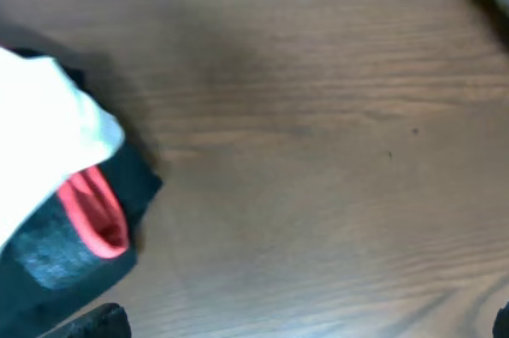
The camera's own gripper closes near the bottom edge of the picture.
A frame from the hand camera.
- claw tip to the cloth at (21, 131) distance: 8.9in
